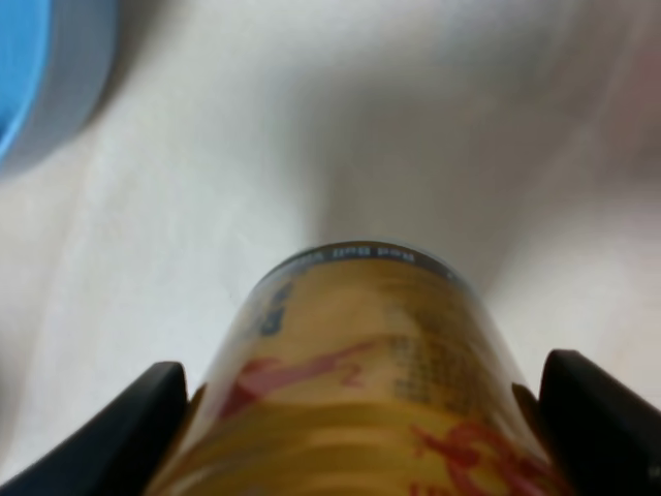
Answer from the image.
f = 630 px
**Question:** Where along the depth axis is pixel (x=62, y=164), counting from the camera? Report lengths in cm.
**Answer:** 19.9

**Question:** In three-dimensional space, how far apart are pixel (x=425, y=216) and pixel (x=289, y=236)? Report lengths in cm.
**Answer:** 4.3

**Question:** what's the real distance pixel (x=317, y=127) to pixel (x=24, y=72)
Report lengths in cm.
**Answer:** 9.0

